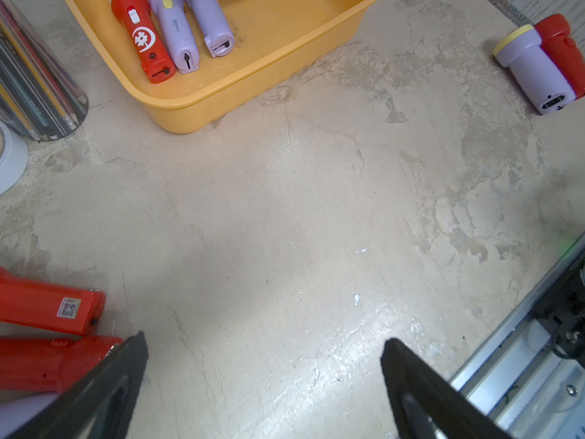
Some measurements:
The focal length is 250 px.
> what depth is pixel (x=376, y=367) at
Give it in centimetres. Just the number.
25.8
> what depth is pixel (x=170, y=102) at
Give it in centimetres. Just the number.
22.0
> what depth is pixel (x=476, y=198) at
Give it in centimetres. Just the number.
33.6
> what depth is pixel (x=208, y=418) at
Give it in centimetres. Just the number.
22.0
> what depth is pixel (x=249, y=410) at
Give it in centimetres. Just the number.
22.8
> what depth is pixel (x=129, y=89) at
Give it in centimetres. Just the number.
21.5
> Could you work out the distance between pixel (x=556, y=225) and pixel (x=249, y=410) (centimetres)? Just the number.
41.8
